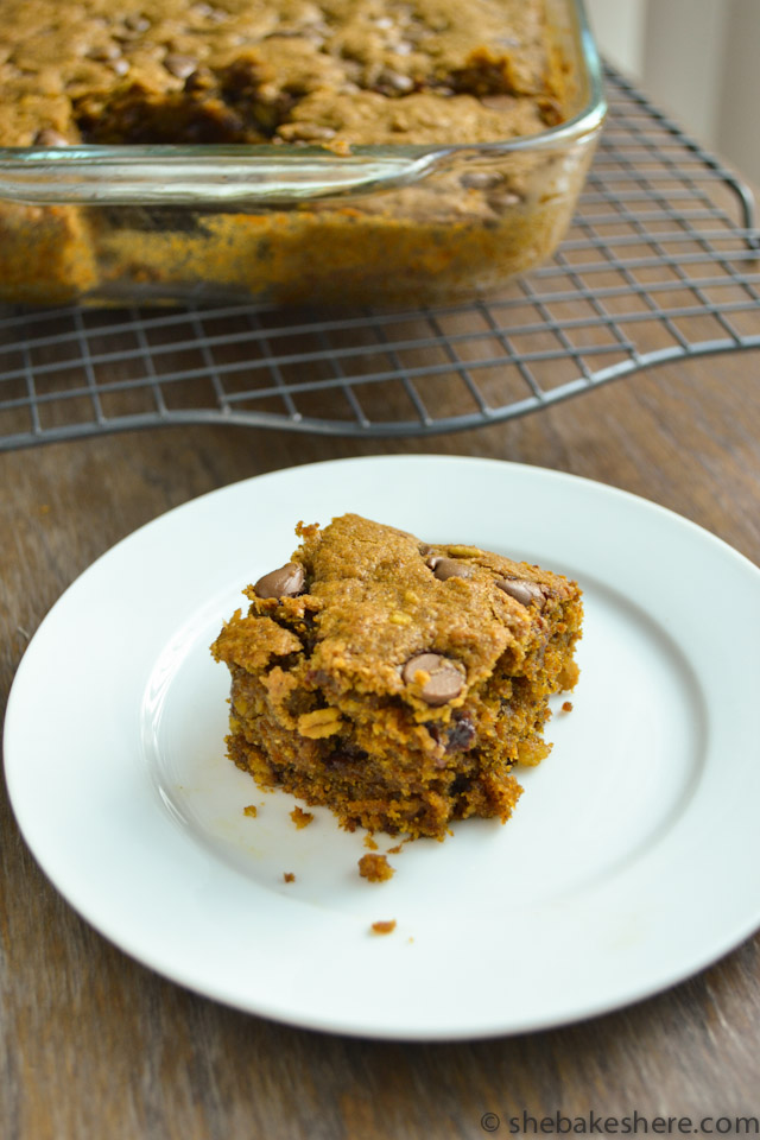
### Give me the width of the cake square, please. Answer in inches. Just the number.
2.8

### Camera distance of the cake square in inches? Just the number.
12.6

